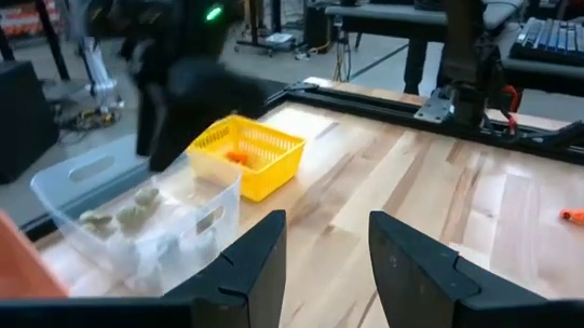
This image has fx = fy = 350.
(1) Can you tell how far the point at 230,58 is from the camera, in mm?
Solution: approx. 4330 mm
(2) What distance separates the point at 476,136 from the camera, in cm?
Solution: approx. 59.5 cm
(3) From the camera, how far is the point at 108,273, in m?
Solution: approx. 0.359 m
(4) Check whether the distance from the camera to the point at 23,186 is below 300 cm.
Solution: yep
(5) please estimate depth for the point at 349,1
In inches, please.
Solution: approx. 41.4 in
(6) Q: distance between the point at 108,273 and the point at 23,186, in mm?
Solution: approx. 2200 mm
